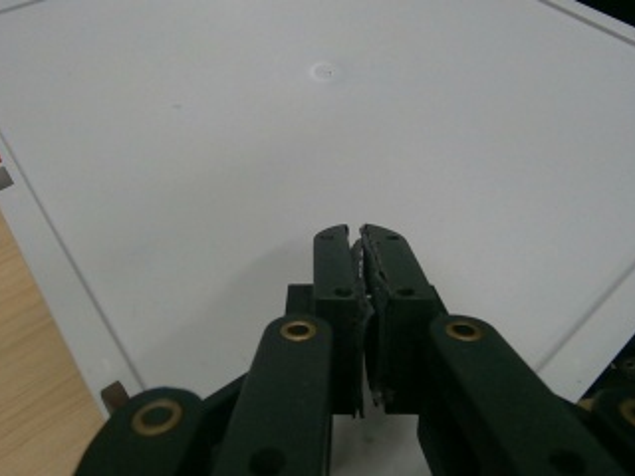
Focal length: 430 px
Q: How far away does the spot at 489,104 sit from the point where this was shot?
A: approx. 158 millimeters
Q: Estimate the distance between the camera and the spot at 247,147.
A: approx. 141 millimeters
Q: does the spot at 385,205 sit further than 210 millimeters away from the lens
(yes/no)
A: no
